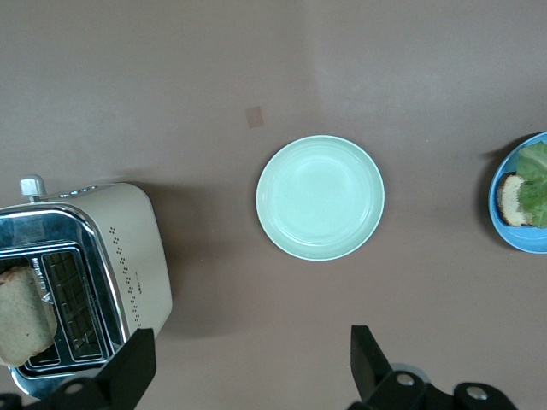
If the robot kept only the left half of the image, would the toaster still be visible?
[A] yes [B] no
[A] yes
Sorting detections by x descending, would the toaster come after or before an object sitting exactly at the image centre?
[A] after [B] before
[A] after
